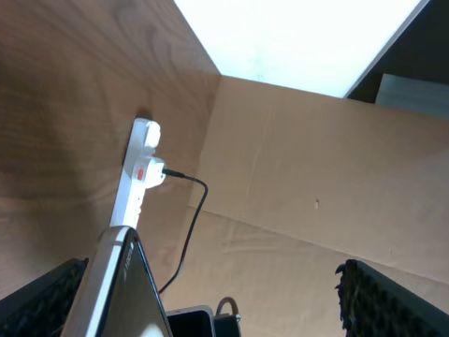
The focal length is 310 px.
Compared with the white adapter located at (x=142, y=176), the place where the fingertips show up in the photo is lower.
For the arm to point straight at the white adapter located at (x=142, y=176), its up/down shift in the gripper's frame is 14.7 centimeters down.
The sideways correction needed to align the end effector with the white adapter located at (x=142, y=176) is 11.8 centimeters left.
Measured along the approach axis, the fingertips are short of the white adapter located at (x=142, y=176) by 34.9 centimeters.
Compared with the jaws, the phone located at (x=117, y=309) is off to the left.
